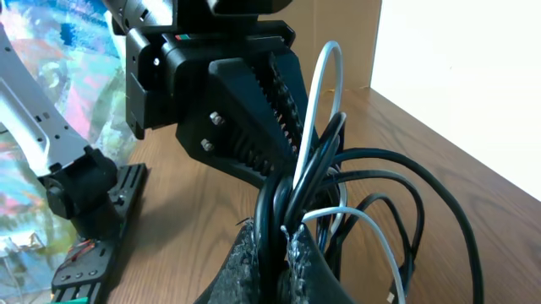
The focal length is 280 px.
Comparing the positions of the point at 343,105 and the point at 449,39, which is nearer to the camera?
the point at 449,39

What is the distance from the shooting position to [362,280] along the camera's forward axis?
385mm

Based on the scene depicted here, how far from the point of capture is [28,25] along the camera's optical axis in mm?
756

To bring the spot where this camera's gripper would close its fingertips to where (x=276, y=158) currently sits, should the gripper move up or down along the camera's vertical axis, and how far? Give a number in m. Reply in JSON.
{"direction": "up", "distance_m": 0.031}

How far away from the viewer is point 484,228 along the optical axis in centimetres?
44.7

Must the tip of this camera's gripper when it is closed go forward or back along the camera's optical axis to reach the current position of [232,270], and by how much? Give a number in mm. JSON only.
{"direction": "back", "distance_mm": 30}

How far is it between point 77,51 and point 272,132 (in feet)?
3.078

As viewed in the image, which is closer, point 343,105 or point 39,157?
point 39,157

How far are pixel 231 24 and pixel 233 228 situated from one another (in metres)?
0.395

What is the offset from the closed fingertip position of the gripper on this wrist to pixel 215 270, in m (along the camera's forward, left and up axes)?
(0.317, 0.078, -0.147)

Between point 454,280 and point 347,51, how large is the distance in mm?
772

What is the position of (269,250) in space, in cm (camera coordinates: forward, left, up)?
(8.5, 0.0, -3.1)

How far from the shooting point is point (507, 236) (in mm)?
432

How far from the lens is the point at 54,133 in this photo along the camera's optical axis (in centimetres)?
36.3

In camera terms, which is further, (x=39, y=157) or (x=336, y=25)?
(x=336, y=25)

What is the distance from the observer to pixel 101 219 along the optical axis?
0.430m

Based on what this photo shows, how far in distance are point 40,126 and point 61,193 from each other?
0.092m

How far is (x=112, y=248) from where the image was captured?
0.425m

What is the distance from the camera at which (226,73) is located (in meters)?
0.122

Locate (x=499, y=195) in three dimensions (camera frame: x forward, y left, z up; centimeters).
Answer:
(50.8, -43.3, -8.4)

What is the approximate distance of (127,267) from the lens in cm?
42.6

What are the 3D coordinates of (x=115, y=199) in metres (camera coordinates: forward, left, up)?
(0.523, 0.292, -0.095)

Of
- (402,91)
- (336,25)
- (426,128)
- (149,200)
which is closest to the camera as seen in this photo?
(149,200)

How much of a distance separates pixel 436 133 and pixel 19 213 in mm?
1493

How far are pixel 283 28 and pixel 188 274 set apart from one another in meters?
0.379

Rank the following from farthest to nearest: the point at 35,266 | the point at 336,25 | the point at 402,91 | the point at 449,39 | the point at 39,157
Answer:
the point at 35,266 → the point at 336,25 → the point at 402,91 → the point at 449,39 → the point at 39,157

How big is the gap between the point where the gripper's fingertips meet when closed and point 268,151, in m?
0.049
